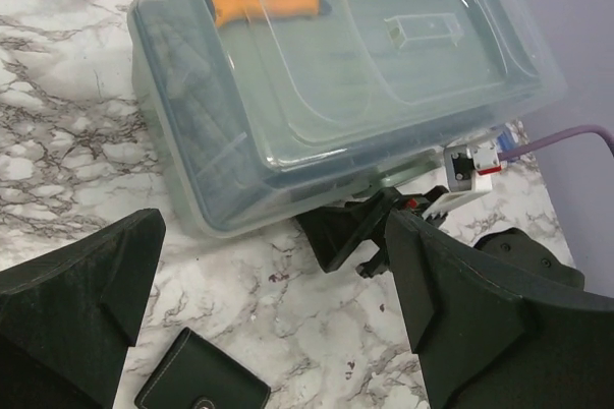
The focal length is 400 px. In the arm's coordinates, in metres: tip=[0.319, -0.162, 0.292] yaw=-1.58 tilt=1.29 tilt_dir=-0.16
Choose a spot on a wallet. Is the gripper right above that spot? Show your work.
Wallet: pixel (197, 377)
Going straight down, the gripper lands at: (150, 286)
Offset right in the image ≈ 0.047 m
Offset up in the image ≈ -0.079 m
Image right, in the arm's axes = (cos(yaw), sin(yaw)) = (cos(-1.58), sin(-1.58)) = (-0.009, -1.000)
Image up, in the arm's axes = (-sin(yaw), cos(yaw)) = (1.000, -0.009)
Move = offset right * image right + offset up * image up = 0.047 * (-0.009, -1.000) + (-0.079) * (1.000, -0.009) = (-0.079, -0.046) m
New position = tip + move = (0.319, -0.162) + (-0.079, -0.046) = (0.240, -0.208) m
Length of the move = sqrt((-0.079)^2 + (-0.046)^2) = 0.091 m
Lined up (within 0.02 m)? 0.091 >= 0.02, so no
